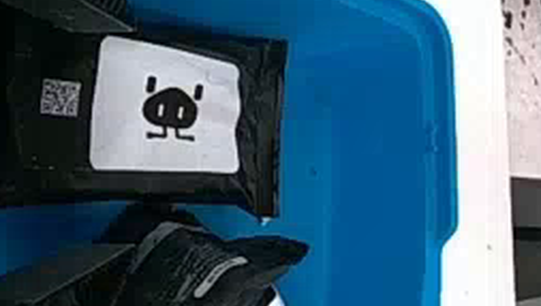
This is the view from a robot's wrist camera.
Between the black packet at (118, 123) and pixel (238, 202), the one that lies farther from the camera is pixel (238, 202).
